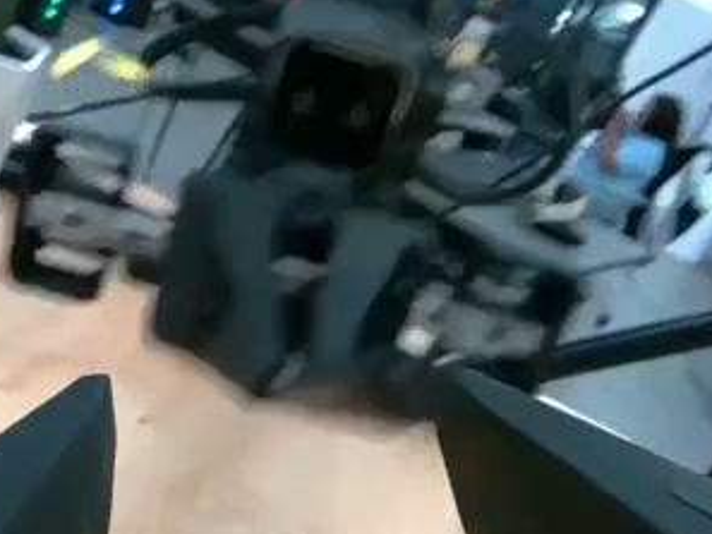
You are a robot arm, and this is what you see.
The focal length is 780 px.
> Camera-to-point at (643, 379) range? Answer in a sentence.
Judging by eye, the point at (643, 379) is 400.6 centimeters from the camera.
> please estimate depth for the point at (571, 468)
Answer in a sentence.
The distance from the camera to the point at (571, 468) is 7.9 centimeters.
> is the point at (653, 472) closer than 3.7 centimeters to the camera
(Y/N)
N
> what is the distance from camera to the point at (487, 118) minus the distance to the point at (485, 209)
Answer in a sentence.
Compared with the point at (485, 209), the point at (487, 118) is farther from the lens by 41.6 centimeters.
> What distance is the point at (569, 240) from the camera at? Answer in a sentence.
Judging by eye, the point at (569, 240) is 116.6 centimeters from the camera.
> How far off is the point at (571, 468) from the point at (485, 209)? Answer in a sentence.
The straight-line distance between the point at (485, 209) and the point at (571, 468) is 105.8 centimeters.
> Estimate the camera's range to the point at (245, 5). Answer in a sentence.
In this image, the depth of the point at (245, 5) is roughly 124.6 centimeters.
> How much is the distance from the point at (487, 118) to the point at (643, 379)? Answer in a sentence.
The point at (487, 118) and the point at (643, 379) are 281.8 centimeters apart.
